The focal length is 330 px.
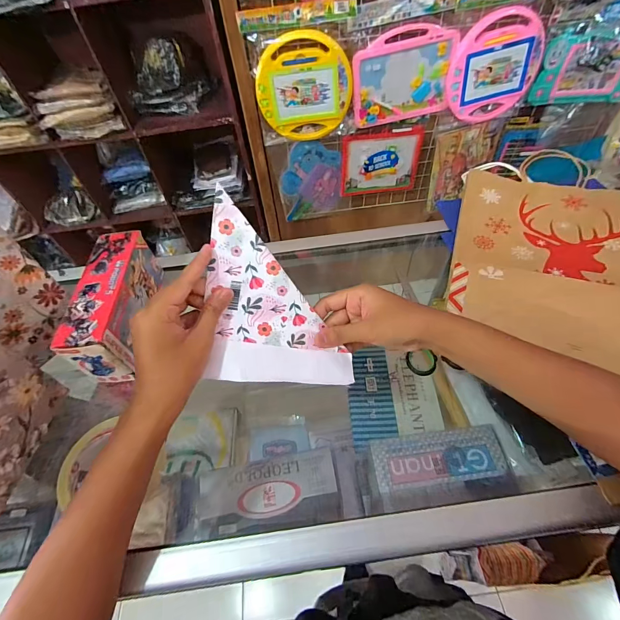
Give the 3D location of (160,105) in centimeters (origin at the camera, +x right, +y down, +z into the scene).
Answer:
(-47.7, -65.5, 105.2)

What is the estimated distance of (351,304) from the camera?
1.040 feet

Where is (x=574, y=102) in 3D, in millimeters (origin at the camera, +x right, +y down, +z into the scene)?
(856, -670, 1064)

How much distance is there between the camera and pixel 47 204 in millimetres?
1301

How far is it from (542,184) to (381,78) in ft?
2.328

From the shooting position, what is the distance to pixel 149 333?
0.800ft

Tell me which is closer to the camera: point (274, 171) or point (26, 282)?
point (26, 282)

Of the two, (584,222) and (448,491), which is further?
(584,222)

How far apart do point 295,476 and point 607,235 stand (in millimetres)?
511

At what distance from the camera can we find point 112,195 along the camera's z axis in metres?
1.301

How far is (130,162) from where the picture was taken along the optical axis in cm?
127.6

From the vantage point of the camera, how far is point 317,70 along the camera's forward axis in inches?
37.26

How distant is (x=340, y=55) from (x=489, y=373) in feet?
3.243

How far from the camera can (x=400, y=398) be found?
555mm

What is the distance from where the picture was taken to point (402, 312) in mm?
298

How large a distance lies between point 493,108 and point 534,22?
214 millimetres

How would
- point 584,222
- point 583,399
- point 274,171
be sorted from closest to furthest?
point 583,399 → point 584,222 → point 274,171

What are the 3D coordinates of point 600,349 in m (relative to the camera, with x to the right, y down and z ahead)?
(0.295, 0.040, 0.334)

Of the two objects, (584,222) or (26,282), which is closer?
(26,282)

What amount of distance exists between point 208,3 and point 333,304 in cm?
97.4

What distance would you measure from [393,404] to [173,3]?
1.408 meters

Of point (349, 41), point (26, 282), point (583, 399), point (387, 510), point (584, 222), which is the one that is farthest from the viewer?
point (349, 41)

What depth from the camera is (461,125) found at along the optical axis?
1.098 m
